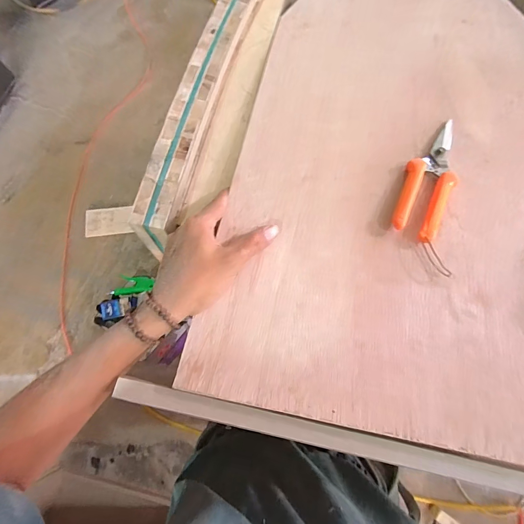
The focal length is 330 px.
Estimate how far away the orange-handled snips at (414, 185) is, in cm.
37.5
